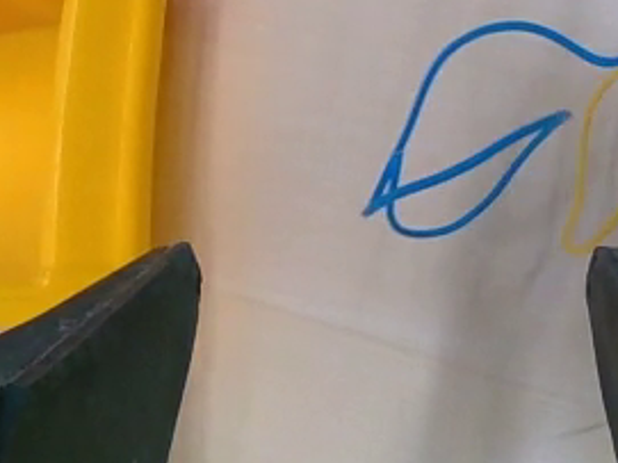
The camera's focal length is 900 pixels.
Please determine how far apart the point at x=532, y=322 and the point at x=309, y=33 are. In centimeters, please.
11.5
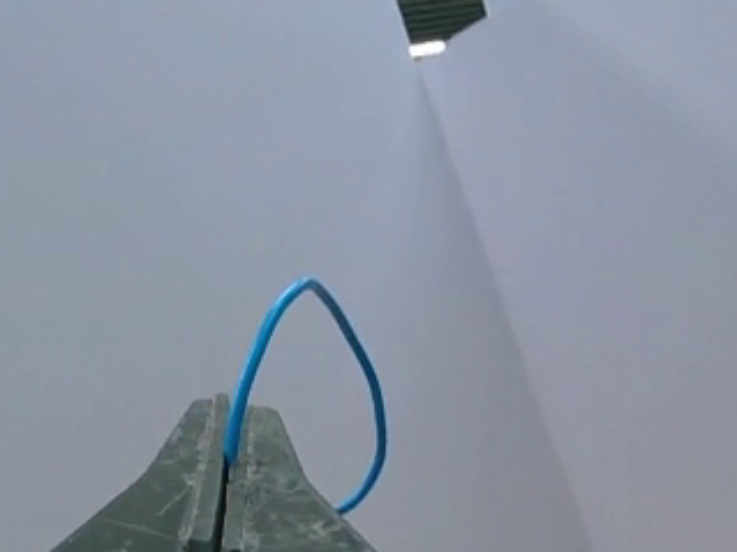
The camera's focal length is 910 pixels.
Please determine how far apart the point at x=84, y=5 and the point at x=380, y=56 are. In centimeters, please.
36.2
